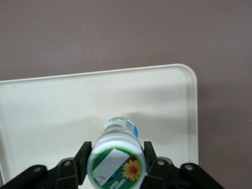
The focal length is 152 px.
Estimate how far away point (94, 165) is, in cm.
13.1
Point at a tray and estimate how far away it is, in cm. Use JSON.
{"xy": [59, 106], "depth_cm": 28.5}
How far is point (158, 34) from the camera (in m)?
0.263
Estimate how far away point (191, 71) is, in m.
0.266
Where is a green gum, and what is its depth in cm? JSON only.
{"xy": [116, 157], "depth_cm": 13.1}
